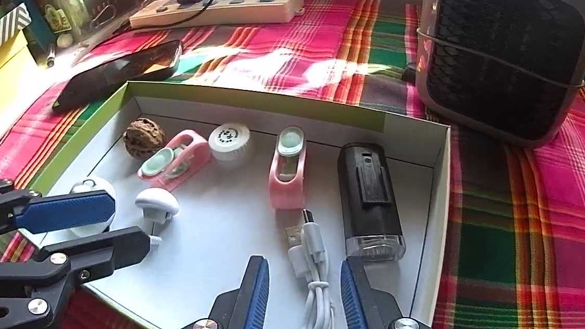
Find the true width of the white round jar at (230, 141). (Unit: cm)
2.7 cm

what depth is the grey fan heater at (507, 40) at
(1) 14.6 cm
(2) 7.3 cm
1

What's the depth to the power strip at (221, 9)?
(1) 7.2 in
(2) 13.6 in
2

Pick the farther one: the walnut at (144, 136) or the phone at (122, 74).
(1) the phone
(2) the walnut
1

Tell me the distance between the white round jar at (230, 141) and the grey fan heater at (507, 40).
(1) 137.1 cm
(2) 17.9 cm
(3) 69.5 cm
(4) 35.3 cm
2

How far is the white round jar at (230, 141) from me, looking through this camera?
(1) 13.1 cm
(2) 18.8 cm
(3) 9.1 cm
2

